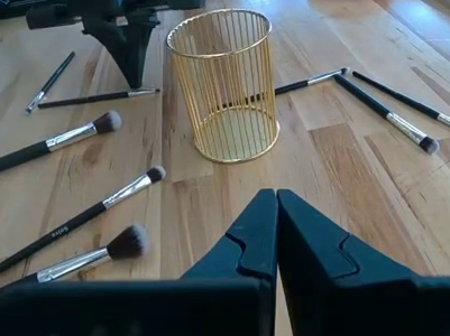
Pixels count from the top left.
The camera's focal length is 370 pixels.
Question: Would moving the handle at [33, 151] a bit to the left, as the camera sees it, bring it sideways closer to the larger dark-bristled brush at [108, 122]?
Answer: no

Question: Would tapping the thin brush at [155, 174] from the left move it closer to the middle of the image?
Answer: yes

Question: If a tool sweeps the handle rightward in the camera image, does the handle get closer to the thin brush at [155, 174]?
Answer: yes

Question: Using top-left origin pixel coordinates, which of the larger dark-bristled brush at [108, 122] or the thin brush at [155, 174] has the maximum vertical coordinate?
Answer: the thin brush

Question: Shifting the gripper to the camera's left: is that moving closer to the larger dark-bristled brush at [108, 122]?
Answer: yes

